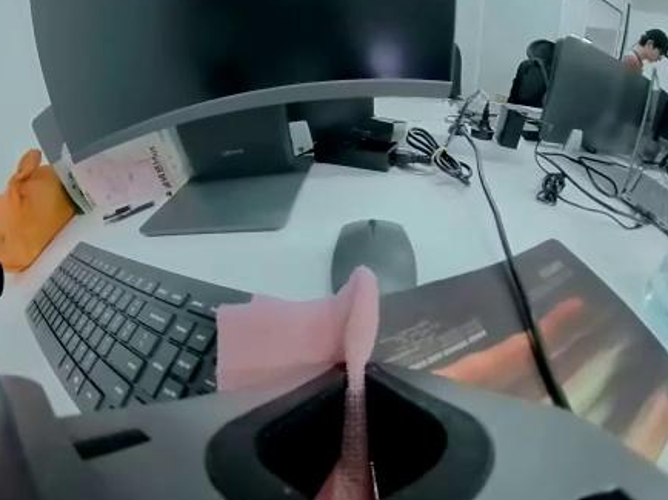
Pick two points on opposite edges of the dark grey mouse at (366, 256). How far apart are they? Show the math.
True size ≈ 5.8 cm
Edges: (333, 256), (414, 256)
Size in the image = 414 − 333 = 81 px
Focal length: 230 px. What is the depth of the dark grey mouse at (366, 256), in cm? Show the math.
Distance = focal length × true size ÷ size in the image = 230 × 5.8 ÷ 81 = 16.5 cm
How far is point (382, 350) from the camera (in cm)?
12.4
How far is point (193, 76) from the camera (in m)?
0.174
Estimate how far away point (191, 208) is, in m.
0.270
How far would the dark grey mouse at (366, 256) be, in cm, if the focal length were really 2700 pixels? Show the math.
Distance = focal length × true size ÷ size in the image = 2700 × 5.8 ÷ 81 = 193.3 cm
